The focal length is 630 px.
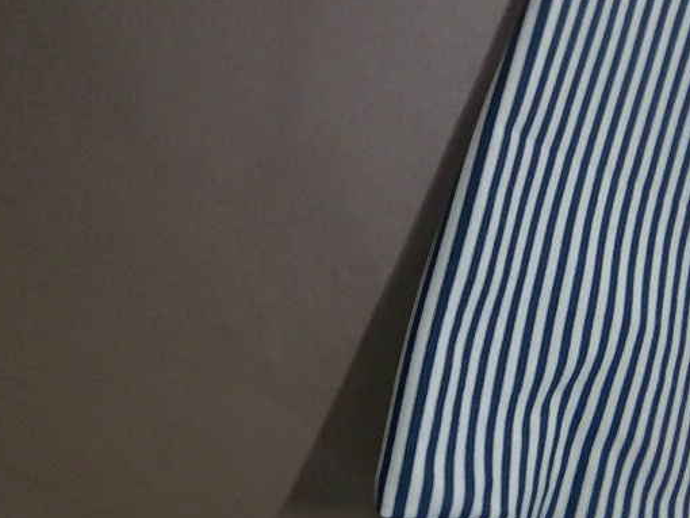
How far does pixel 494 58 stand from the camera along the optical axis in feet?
0.621

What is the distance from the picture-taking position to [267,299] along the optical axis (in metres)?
0.176

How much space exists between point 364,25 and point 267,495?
0.137 m

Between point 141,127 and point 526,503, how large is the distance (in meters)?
0.157

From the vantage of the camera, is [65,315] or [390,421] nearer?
[65,315]

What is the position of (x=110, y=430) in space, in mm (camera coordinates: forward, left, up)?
(167, 63, -46)

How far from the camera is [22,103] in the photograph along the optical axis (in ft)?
0.499

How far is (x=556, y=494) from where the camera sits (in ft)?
0.652

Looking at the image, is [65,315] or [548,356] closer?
[65,315]

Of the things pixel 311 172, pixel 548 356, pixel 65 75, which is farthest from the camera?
pixel 548 356

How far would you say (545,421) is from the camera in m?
0.199

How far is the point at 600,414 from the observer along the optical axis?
20.5 cm

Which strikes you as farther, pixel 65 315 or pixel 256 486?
pixel 256 486

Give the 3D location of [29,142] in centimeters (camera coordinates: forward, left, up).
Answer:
(15.3, 7.7, 2.9)

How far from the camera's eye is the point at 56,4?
0.152 metres

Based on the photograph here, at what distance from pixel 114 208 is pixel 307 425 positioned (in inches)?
3.22

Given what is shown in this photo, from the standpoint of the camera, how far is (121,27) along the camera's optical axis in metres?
0.157

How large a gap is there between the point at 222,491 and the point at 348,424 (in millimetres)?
41

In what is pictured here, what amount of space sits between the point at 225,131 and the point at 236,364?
2.51 inches

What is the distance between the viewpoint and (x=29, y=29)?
0.151 metres

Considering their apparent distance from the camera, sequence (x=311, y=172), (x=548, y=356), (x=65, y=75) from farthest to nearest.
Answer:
1. (x=548, y=356)
2. (x=311, y=172)
3. (x=65, y=75)

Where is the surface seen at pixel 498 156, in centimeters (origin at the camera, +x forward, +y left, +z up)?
(18.8, -4.5, 3.0)
